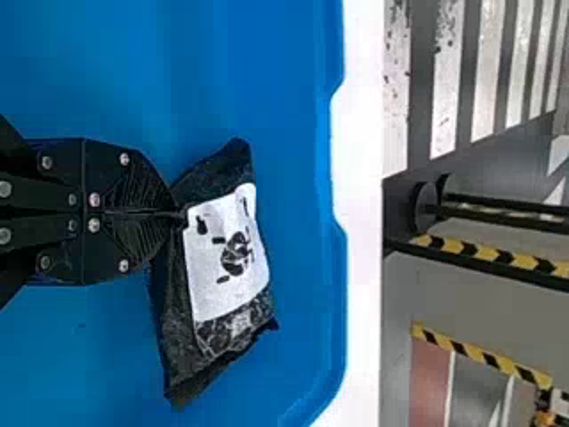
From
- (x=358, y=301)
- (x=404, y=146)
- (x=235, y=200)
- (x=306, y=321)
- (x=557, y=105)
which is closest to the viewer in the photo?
(x=235, y=200)

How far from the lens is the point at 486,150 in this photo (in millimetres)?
3180

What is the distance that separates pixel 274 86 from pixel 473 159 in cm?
316.3

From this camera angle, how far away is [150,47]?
213 mm

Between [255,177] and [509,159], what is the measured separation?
14.044 feet

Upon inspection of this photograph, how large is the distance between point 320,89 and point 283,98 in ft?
0.079

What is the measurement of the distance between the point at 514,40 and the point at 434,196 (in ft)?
6.313

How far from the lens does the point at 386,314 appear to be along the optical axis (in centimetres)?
225.5

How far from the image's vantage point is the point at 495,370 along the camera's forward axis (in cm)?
502.2

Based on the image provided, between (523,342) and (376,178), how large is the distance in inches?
87.61

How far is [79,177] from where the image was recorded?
5.63 inches

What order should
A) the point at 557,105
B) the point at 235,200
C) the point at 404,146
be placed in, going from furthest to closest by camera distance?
1. the point at 557,105
2. the point at 404,146
3. the point at 235,200

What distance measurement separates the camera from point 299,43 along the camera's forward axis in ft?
0.677

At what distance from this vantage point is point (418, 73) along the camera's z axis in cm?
205.6

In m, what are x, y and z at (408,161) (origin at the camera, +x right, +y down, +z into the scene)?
(0.694, -0.295, 2.141)

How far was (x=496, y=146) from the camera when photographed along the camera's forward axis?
339.3 cm

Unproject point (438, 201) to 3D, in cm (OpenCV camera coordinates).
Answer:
(102.6, -7.7, 254.0)

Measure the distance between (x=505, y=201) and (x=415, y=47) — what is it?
41.95 inches

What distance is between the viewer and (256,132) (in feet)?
0.779

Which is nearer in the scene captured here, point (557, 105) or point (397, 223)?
point (397, 223)

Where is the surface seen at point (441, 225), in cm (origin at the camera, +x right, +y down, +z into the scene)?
(104.6, 7.7, 253.2)

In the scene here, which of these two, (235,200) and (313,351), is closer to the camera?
(235,200)

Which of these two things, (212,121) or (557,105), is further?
(557,105)
